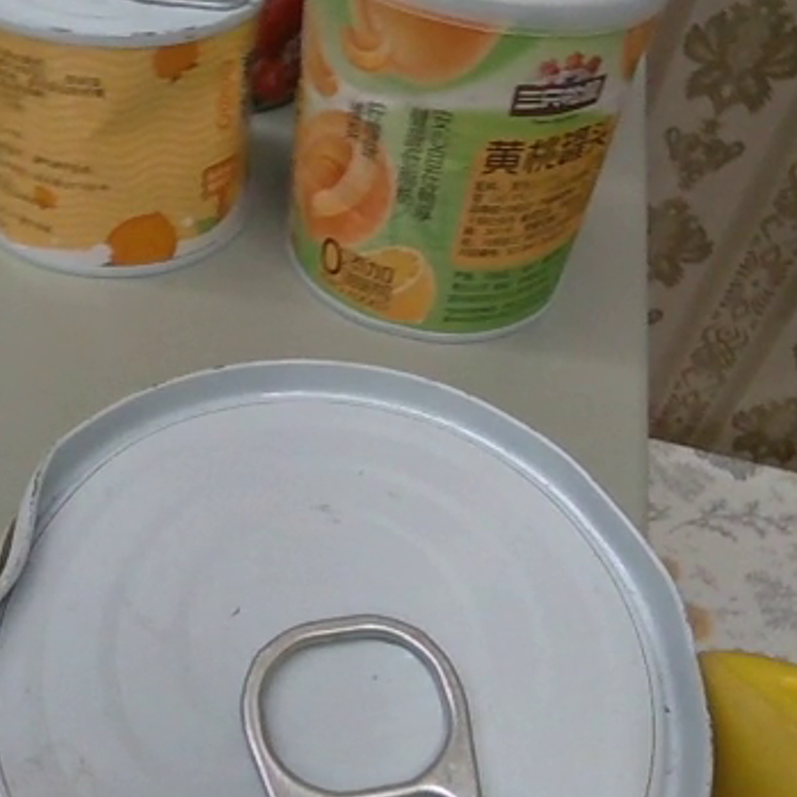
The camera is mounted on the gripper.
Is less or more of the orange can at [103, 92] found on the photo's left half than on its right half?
More.
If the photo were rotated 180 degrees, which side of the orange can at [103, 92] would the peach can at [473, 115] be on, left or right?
Left.
